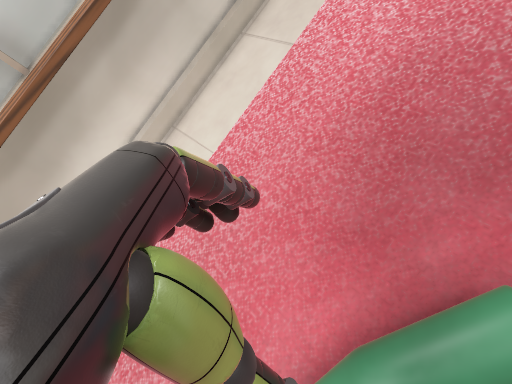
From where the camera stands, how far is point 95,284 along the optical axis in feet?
0.260

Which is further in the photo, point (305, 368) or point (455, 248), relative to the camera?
point (305, 368)

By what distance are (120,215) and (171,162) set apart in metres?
0.038

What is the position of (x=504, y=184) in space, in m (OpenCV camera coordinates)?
(0.175, -0.005, 0.266)

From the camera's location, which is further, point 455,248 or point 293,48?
point 293,48

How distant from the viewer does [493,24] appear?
1.061ft

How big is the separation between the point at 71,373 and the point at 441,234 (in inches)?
10.46

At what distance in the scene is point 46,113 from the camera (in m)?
1.623

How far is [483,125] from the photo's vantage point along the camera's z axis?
291 mm

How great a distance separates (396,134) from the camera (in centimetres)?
33.0

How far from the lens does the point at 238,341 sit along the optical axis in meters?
0.113

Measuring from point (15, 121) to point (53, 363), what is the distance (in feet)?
5.248

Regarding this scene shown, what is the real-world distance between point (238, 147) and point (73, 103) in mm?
1506

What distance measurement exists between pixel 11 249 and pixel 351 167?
0.300 meters

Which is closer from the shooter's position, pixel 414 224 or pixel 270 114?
pixel 414 224

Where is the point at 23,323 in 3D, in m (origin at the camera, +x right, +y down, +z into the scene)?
(-0.041, 0.023, 0.067)

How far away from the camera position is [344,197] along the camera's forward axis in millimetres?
331

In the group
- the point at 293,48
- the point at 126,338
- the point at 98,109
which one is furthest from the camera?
the point at 98,109

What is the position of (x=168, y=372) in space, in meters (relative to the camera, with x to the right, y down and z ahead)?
(-0.024, 0.049, 0.102)

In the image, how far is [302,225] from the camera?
13.49 inches

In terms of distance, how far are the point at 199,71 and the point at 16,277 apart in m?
1.952

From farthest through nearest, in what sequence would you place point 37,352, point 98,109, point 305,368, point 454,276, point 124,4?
point 98,109, point 124,4, point 305,368, point 454,276, point 37,352

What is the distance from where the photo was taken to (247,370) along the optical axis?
4.62 inches
